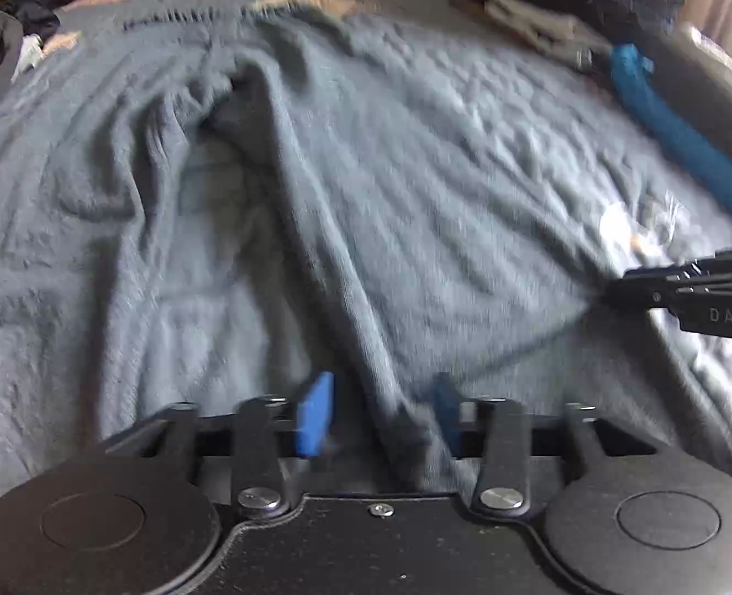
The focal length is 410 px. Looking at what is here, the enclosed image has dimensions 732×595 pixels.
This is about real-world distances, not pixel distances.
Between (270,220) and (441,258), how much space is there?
97 mm

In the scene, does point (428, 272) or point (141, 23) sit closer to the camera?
point (428, 272)

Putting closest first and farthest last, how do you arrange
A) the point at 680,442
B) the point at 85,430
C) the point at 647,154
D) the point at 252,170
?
the point at 85,430 < the point at 680,442 < the point at 252,170 < the point at 647,154

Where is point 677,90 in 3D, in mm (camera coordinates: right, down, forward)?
(409, -270, 381)

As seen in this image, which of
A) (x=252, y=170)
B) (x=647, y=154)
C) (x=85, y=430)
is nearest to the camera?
(x=85, y=430)

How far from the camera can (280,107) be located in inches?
9.58

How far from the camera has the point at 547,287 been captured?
22.1 cm

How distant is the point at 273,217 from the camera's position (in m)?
0.226

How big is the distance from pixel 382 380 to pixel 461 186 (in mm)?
158

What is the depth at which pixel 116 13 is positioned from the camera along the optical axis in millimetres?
583

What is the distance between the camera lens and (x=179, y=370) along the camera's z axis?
0.161 metres

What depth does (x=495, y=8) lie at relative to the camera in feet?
1.999

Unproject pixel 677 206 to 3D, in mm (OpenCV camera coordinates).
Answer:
(291, -83, 301)

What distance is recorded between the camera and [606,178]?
0.311 meters

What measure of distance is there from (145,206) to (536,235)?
9.31 inches

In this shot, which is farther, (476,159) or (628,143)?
(628,143)

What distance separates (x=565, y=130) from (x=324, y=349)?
13.21 inches

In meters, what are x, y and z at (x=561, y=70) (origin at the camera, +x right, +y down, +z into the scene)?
(0.278, -0.324, 0.482)

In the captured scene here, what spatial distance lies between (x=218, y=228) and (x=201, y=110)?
0.124 meters

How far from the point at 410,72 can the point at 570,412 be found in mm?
379

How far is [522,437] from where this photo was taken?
0.265 ft

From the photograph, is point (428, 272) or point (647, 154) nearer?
point (428, 272)

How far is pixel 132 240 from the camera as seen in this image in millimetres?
192
